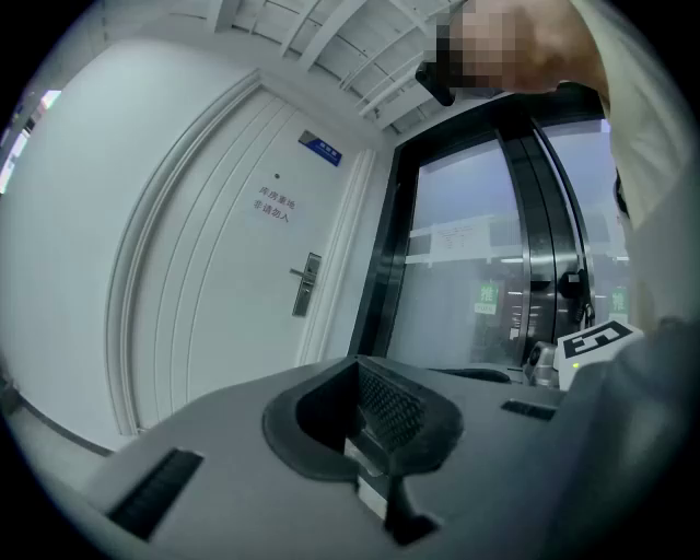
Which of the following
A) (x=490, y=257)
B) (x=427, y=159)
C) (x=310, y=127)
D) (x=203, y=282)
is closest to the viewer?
(x=203, y=282)

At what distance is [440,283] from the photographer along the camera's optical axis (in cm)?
82.3

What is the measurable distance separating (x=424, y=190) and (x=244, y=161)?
1.149 meters

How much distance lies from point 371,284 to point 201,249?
35.42 inches

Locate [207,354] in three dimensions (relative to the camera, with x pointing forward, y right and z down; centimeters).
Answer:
(55.1, -63.4, 33.8)

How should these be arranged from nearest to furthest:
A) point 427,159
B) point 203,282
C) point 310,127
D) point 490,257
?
1. point 203,282
2. point 490,257
3. point 310,127
4. point 427,159

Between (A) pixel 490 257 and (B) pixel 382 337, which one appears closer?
(A) pixel 490 257

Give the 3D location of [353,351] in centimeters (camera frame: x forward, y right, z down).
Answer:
(94.2, 1.5, 44.1)

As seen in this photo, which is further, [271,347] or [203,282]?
[271,347]

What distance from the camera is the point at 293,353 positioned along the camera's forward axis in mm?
795

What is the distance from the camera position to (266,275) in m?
0.727

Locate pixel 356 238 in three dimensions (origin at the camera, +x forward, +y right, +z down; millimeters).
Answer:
(998, 29, -243)

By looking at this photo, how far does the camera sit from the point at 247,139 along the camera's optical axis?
2.055 ft

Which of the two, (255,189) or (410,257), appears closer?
(255,189)

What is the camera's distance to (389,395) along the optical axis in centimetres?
7.5

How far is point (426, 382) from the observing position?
0.074 m

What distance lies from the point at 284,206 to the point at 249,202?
17.4 cm

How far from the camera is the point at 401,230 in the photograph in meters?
1.098

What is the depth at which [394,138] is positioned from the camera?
1299 mm

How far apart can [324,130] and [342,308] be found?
1.183m

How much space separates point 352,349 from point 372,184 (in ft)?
3.705

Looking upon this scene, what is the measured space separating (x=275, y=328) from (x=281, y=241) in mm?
432

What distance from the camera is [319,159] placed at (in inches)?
34.62
